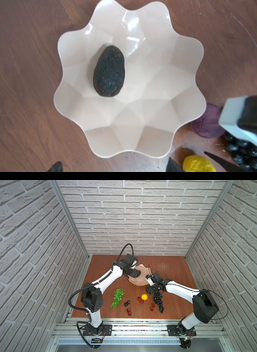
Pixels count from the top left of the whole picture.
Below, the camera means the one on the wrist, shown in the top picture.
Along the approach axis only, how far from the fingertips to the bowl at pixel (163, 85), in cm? Roughly 15.5 cm ahead of the tips.
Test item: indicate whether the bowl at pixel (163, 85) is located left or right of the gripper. Easy: right.
